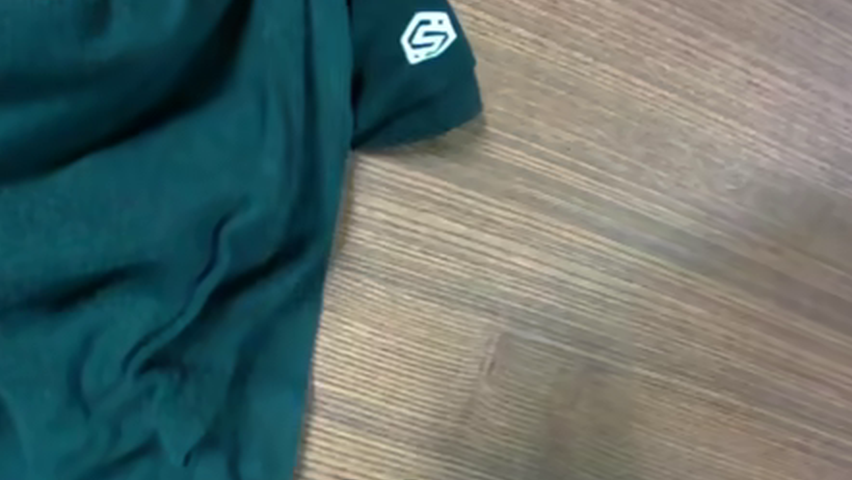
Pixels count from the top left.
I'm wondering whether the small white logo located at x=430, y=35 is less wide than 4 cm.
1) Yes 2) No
1) Yes

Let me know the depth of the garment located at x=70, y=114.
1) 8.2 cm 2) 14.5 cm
2) 14.5 cm

